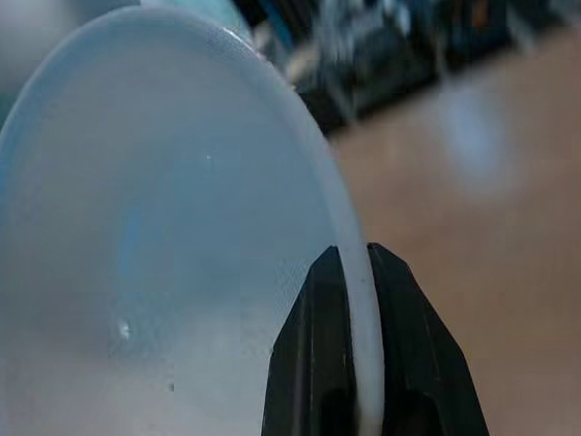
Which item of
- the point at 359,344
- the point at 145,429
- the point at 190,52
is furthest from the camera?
the point at 145,429

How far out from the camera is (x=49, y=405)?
0.496 feet

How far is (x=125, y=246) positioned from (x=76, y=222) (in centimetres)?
2.1

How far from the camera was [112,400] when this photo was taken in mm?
150

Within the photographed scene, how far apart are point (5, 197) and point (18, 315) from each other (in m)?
0.043

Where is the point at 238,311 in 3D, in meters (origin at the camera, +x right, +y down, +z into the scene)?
(-0.016, 0.028, 0.129)

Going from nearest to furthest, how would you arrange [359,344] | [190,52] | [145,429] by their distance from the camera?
[359,344], [190,52], [145,429]

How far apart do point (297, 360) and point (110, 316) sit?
113 mm

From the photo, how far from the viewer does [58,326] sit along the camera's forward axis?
0.159 m

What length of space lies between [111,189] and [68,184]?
0.61 inches

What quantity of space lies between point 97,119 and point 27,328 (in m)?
0.081

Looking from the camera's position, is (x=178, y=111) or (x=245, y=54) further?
(x=178, y=111)

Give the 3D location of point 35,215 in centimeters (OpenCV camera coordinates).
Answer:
(-9.4, -0.1, 15.9)

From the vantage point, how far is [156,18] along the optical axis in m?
0.098

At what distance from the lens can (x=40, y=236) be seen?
0.160 m

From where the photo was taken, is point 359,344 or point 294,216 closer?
point 359,344

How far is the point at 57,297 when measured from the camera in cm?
16.1

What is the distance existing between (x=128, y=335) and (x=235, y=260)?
0.058m

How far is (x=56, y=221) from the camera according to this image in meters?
0.160

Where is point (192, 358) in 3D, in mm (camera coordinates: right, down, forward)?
(-32, 46, 140)

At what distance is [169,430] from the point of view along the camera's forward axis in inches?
5.53

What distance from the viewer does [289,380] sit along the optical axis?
0.226 feet

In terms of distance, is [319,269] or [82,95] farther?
[82,95]
